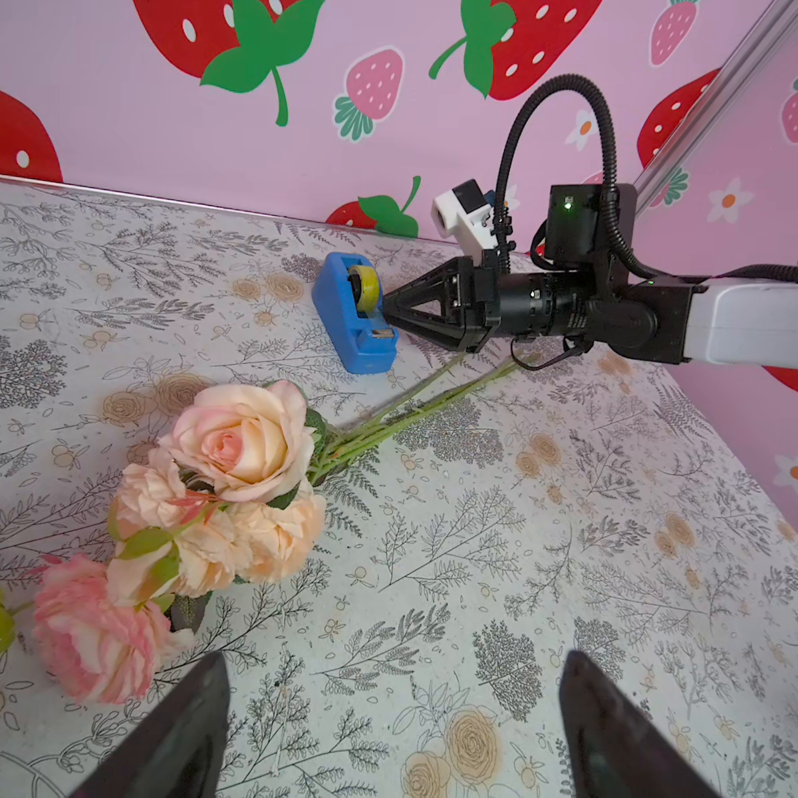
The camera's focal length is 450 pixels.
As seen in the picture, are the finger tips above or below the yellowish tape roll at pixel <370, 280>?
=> below
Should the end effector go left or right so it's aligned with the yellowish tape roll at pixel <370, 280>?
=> left
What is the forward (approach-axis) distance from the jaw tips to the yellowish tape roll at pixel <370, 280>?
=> about 37.3cm
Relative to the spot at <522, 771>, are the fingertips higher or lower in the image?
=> higher
